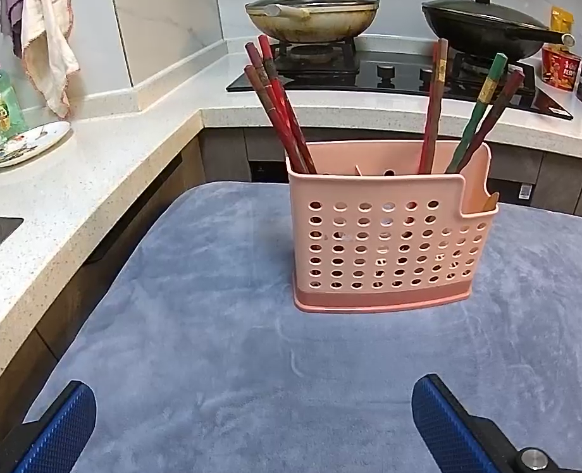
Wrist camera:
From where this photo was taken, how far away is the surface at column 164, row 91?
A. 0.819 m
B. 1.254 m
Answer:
A.
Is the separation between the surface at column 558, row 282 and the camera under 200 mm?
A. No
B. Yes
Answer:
A.
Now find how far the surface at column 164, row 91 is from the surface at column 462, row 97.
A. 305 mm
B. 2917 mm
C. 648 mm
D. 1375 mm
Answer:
C.
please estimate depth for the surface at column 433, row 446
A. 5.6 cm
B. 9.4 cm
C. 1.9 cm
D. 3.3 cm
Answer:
B.
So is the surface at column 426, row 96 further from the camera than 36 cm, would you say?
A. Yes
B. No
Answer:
A.
